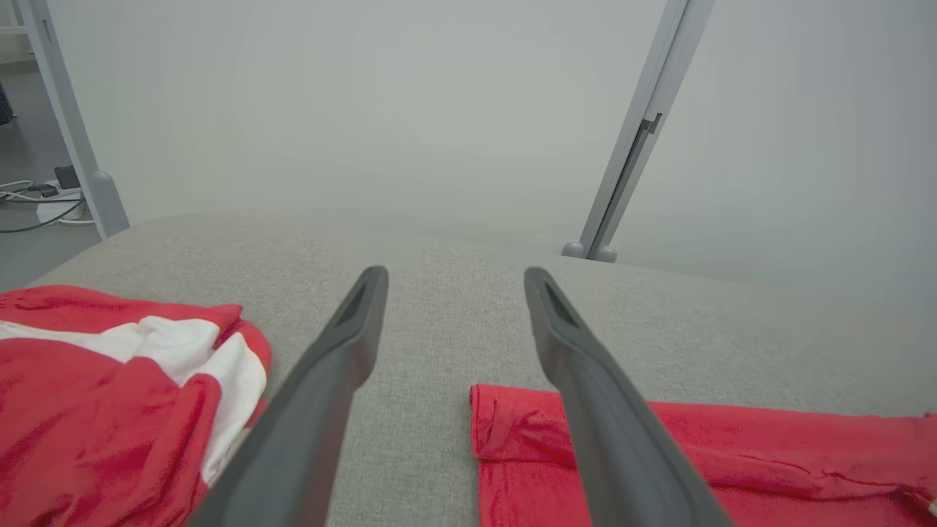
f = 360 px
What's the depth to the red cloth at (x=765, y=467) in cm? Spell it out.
twenty centimetres
